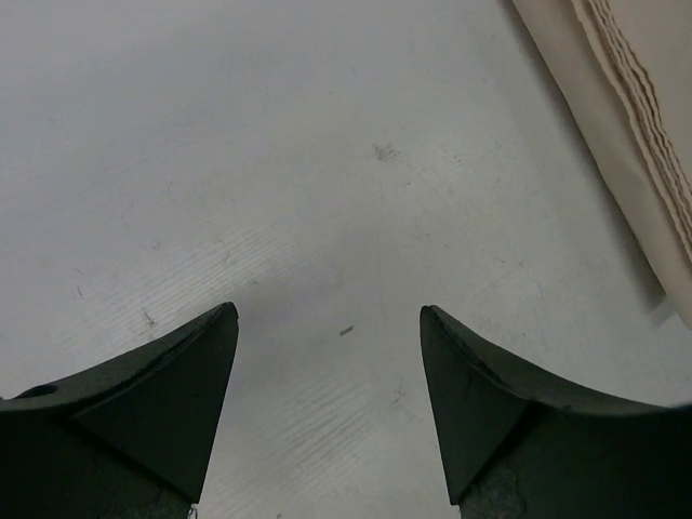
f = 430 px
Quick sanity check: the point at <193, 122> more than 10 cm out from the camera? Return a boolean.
True
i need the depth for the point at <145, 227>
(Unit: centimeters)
26.1 cm
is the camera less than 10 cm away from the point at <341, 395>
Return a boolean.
False
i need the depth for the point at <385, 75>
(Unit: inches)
12.2 in
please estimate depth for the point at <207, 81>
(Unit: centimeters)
28.0 cm
